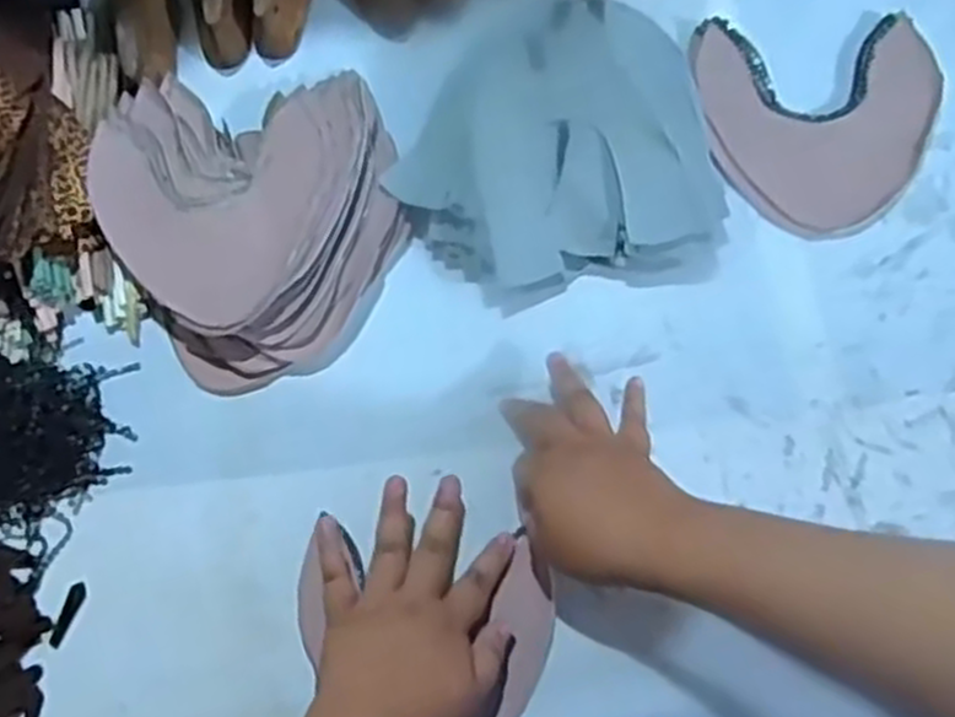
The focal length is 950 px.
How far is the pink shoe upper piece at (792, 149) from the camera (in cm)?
69.2
